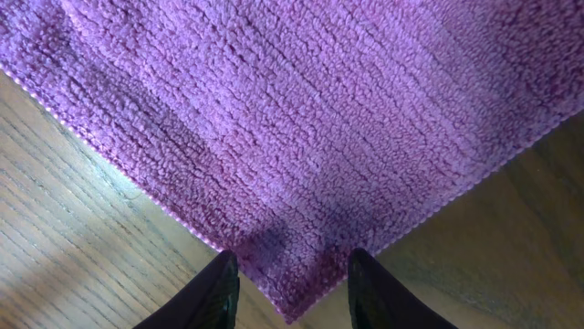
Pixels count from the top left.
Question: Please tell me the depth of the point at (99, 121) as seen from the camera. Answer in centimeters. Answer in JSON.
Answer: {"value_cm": 9.5}

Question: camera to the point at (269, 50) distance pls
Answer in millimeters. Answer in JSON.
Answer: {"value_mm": 86}

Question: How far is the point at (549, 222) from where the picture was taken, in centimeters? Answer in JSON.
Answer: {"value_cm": 9.5}

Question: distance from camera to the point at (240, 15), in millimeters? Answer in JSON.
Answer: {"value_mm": 84}

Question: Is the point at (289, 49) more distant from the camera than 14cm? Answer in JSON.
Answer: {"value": false}

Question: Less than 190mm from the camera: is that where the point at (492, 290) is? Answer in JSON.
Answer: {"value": true}

